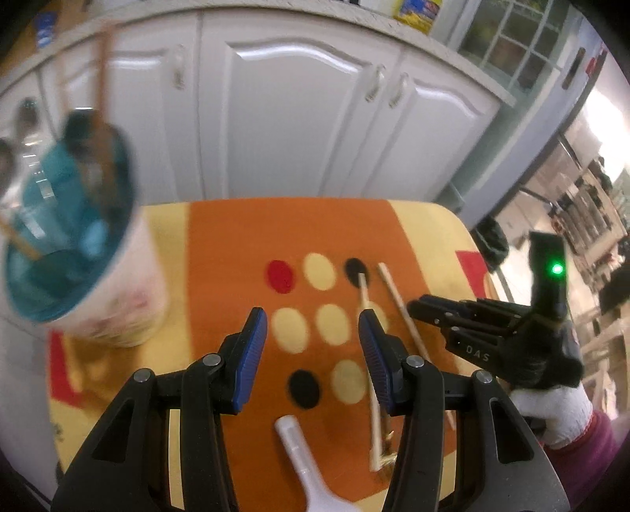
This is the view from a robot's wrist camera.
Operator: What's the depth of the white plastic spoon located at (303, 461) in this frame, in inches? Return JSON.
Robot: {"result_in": 5.4}
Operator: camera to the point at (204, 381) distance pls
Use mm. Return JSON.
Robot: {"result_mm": 66}
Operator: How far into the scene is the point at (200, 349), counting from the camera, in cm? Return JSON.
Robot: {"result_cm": 17.8}
